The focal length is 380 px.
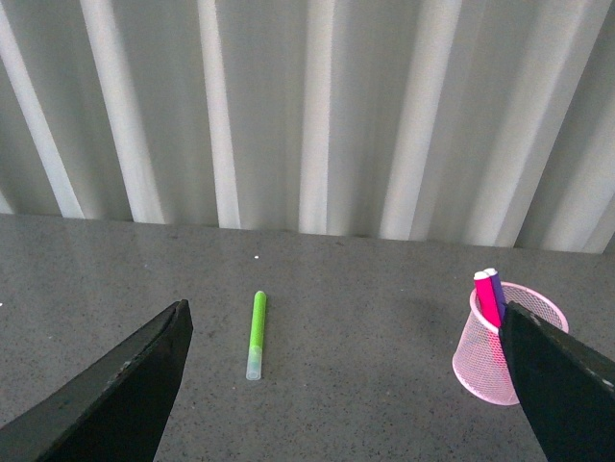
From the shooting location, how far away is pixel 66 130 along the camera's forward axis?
0.611 metres

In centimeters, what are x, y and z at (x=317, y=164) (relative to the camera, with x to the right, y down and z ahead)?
(1.6, -11.3, 60.0)

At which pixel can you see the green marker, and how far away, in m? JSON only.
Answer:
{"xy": [257, 335], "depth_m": 0.453}

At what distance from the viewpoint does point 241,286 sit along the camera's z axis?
548mm

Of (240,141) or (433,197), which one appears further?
(433,197)

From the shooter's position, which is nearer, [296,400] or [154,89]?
[296,400]

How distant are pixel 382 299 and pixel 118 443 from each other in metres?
0.487

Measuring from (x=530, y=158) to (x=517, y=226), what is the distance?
131 millimetres

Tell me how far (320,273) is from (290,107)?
259 mm

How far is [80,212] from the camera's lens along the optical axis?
26.81 inches

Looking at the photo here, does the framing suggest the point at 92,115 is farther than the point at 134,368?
Yes

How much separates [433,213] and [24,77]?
66.3cm

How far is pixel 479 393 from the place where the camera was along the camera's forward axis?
0.407 metres

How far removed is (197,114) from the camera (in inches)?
24.11

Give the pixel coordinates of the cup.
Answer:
[479, 357]

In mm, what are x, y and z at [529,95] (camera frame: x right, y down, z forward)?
(319, -201, 544)

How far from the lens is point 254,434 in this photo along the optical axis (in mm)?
360

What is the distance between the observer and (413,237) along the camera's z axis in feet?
2.201

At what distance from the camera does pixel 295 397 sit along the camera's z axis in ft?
1.297
